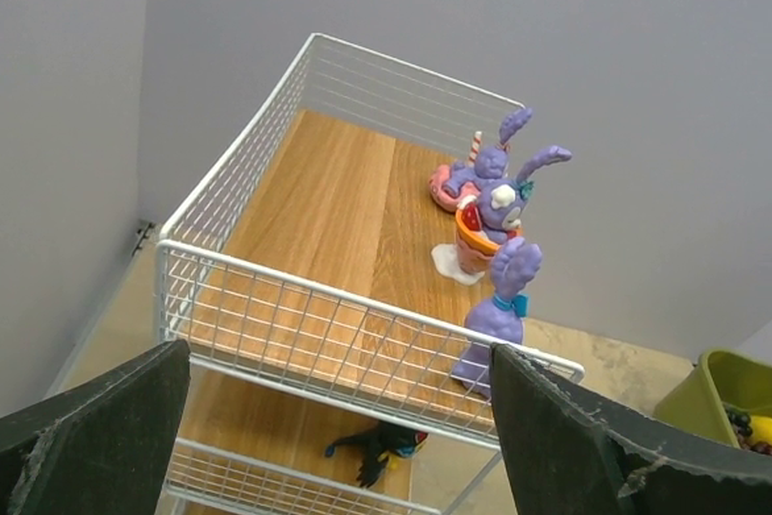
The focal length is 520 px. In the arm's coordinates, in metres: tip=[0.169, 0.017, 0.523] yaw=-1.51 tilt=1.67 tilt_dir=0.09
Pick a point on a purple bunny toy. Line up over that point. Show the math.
Purple bunny toy: pixel (496, 316)
Going straight down, the gripper lands at: (277, 496)
Gap right in the image: about 0.093 m
Gap up in the image: about 0.082 m
Image right, in the arm's axes = (cos(yaw), sin(yaw)) = (cos(-1.51), sin(-1.51)) = (0.061, -0.998)
Image up, in the arm's axes = (-sin(yaw), cos(yaw)) = (0.998, 0.061)
Move = gap right * image right + gap up * image up = 0.093 * (0.061, -0.998) + 0.082 * (0.998, 0.061) = (0.088, -0.088) m
New position = tip + move = (0.169, 0.017) + (0.088, -0.088) = (0.257, -0.071) m
Length of the move = sqrt(0.088^2 + (-0.088)^2) = 0.124 m
Lined up to begin with (within 0.02 m)? 0.124 >= 0.02, so no
